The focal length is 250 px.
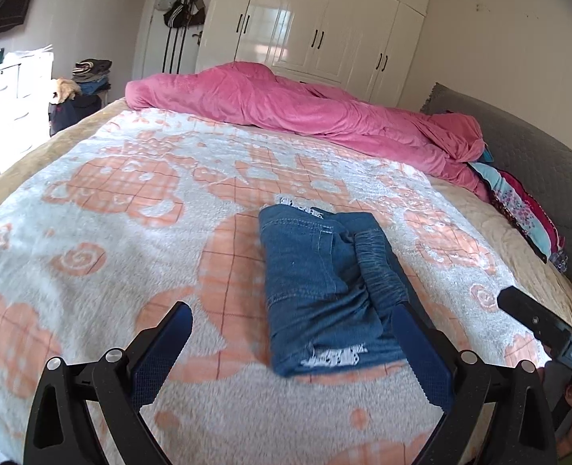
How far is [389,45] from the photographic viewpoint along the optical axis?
6.775ft

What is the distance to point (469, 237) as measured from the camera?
45.5 centimetres

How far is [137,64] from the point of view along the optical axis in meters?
2.23

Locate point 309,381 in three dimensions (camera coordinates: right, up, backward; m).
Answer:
(0.019, -0.122, -0.175)

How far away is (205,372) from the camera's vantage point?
158 millimetres

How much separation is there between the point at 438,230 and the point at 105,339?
1.864ft

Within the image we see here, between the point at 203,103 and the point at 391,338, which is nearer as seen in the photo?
the point at 391,338

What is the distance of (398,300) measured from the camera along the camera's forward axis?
0.19m

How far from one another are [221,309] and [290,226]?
108 mm

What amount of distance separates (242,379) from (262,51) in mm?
2765

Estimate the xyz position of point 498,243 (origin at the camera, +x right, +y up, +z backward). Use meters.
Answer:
(0.639, -0.029, -0.534)

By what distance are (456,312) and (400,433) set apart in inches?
8.07

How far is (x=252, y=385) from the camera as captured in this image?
0.526 ft

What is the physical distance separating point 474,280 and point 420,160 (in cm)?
63.7

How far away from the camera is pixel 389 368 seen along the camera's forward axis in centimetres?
19.5

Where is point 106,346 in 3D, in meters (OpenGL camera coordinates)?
(-0.145, -0.090, -0.143)

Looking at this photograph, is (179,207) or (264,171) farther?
(264,171)

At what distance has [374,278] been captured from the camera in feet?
0.69

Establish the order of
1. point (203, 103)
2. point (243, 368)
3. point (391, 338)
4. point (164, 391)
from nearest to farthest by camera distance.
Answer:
point (164, 391)
point (243, 368)
point (391, 338)
point (203, 103)

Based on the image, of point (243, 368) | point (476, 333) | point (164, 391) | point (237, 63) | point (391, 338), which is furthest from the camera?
point (237, 63)

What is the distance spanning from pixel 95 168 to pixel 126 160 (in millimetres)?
66

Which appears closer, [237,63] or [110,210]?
[110,210]

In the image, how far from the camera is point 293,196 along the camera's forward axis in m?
0.41
